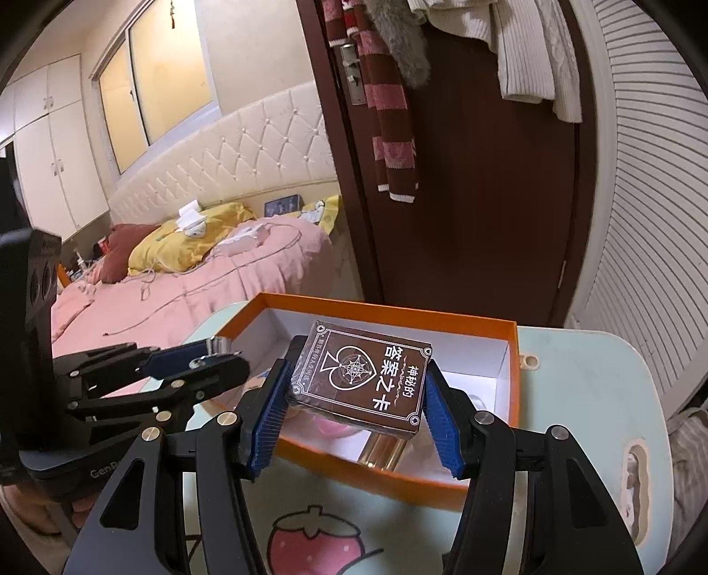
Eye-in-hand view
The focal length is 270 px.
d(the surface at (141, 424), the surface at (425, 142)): 78.6 cm
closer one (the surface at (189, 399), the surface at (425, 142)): The surface at (189, 399)
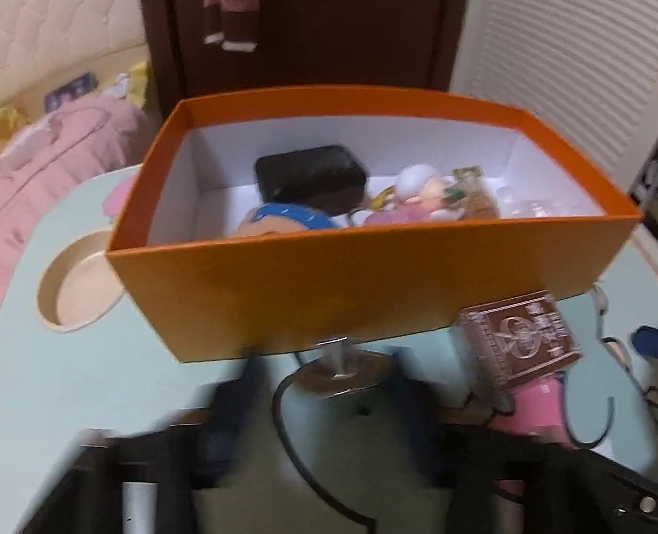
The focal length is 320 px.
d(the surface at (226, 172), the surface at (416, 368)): 16.3 cm
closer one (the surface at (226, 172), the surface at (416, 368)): The surface at (416, 368)
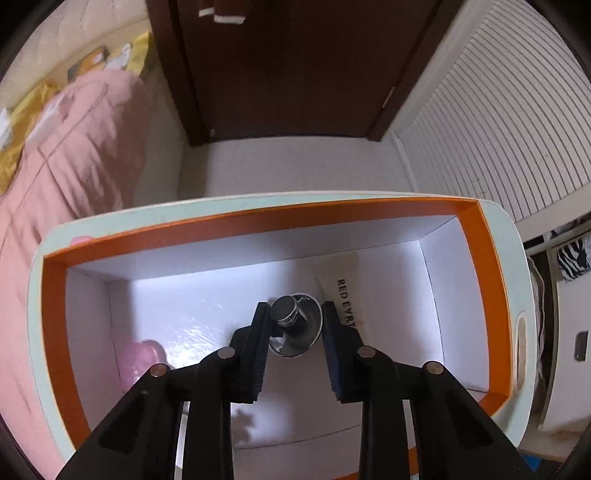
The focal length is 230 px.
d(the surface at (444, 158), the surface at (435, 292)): 64.8 cm
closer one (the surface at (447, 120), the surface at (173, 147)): The surface at (447, 120)
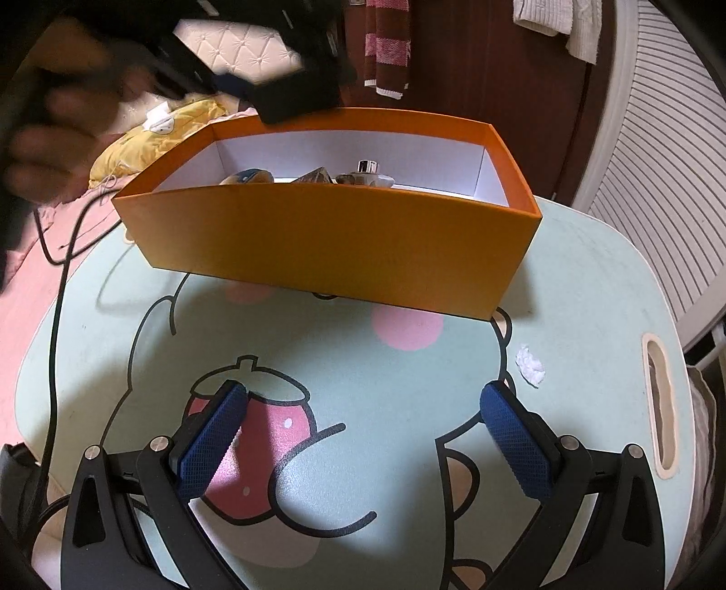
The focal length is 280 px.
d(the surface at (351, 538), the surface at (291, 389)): 6.8 cm
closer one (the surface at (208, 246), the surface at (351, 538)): The surface at (351, 538)
